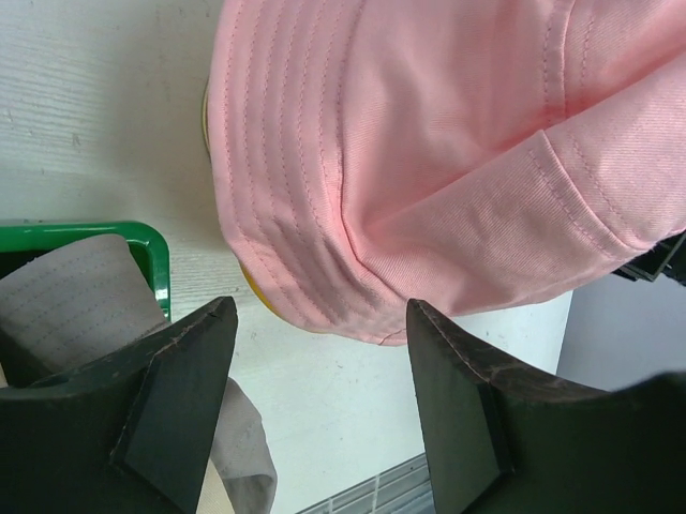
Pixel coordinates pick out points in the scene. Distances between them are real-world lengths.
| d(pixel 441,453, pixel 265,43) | 15.5 cm |
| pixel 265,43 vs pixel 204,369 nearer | pixel 204,369 |
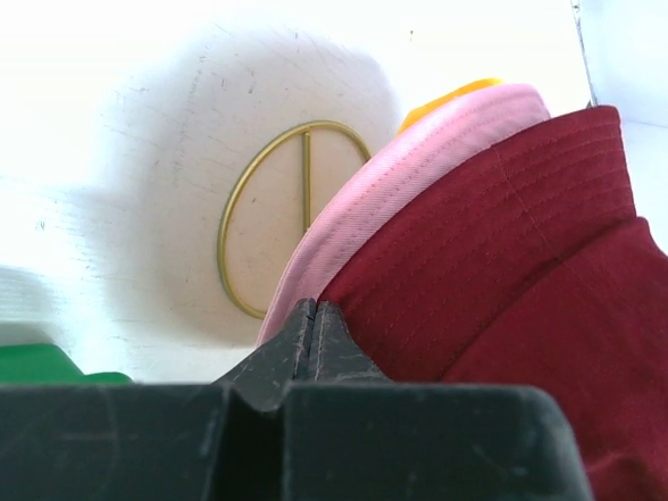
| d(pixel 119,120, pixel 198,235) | 7.5 cm |
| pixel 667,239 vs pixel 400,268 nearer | pixel 400,268 |
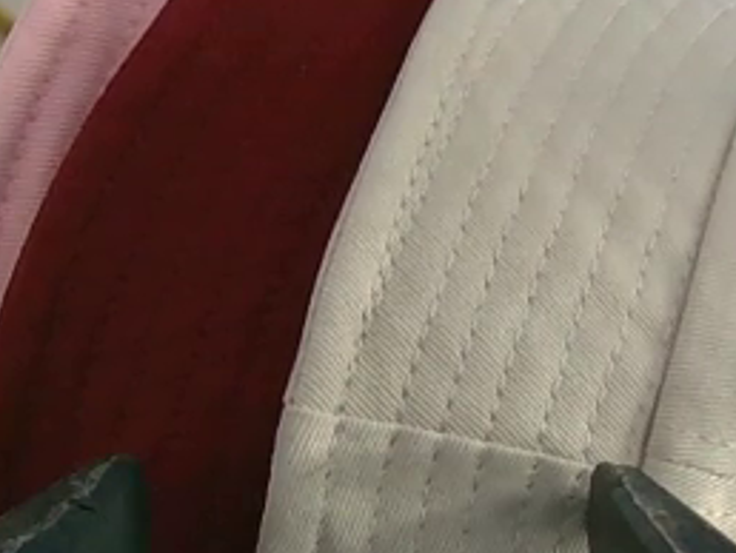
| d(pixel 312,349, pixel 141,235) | 3.1 cm |
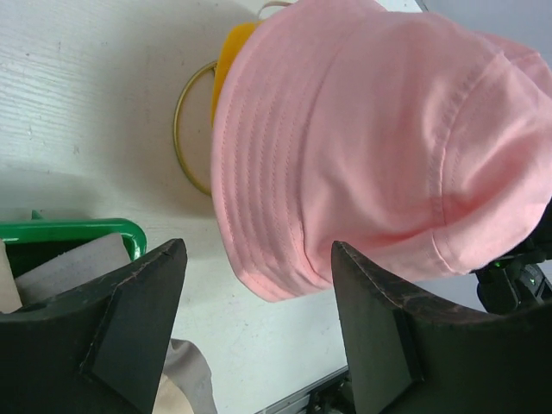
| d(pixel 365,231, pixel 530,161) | 8.4 cm |
